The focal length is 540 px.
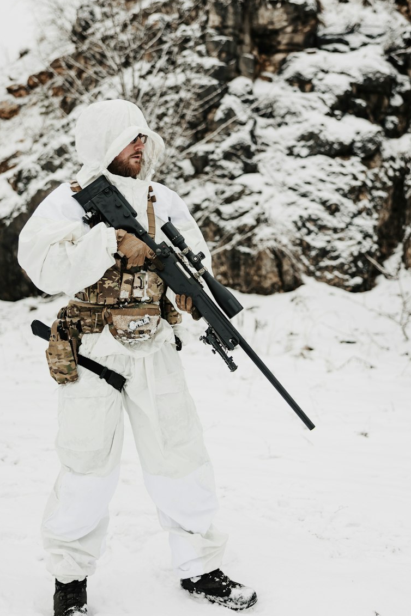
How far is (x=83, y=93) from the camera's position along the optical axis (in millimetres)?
9188

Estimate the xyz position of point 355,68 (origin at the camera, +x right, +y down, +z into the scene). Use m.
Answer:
(2.92, -4.68, 10.27)

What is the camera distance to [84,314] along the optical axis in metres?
2.36

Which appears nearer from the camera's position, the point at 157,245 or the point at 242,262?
the point at 157,245

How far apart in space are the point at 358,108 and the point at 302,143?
1.30 meters

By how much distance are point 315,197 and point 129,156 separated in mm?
7746

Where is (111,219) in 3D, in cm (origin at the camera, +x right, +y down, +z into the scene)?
(-41, -38, 229)

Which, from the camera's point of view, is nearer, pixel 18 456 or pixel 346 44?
pixel 18 456

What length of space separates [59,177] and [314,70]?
17.9 ft

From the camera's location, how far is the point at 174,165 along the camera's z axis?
9.89m

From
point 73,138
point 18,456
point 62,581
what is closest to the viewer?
point 62,581

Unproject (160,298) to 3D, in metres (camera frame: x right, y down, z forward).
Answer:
(-0.21, -0.05, 2.50)

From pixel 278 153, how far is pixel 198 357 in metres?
4.81

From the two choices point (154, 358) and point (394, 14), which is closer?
point (154, 358)

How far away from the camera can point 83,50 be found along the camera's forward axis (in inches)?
344

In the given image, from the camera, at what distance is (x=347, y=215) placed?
31.5ft

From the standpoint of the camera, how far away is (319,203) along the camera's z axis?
380 inches

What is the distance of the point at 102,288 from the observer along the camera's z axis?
231 centimetres

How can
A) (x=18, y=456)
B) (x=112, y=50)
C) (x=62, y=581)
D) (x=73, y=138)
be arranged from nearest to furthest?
(x=62, y=581), (x=18, y=456), (x=112, y=50), (x=73, y=138)

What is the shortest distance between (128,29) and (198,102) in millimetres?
1933

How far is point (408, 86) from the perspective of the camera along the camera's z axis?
10.4 metres

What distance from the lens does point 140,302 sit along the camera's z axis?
7.80 feet

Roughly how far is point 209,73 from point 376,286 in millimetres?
5089
